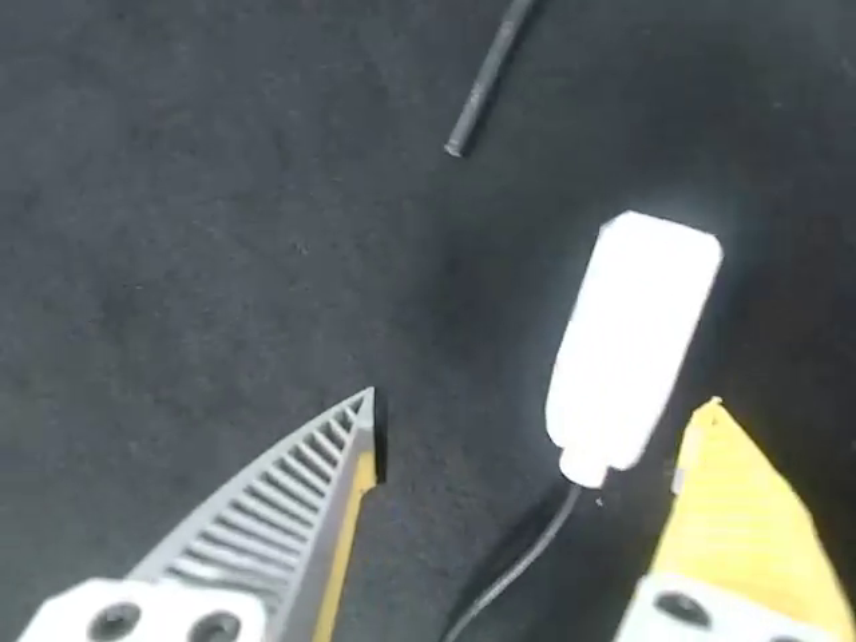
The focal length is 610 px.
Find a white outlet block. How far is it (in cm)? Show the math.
Location: (635, 327)
Endpoints: (577, 483), (669, 221)
Size in pixels = √((669 − 577)² + (483 − 221)²) = 278 px
True size ≈ 5.8 cm
Distance = focal length × true size / size in pixels = 610 × 5.8 / 278 = 12.7 cm
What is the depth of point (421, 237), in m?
0.15
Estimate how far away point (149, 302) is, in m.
0.16
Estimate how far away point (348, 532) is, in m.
0.10
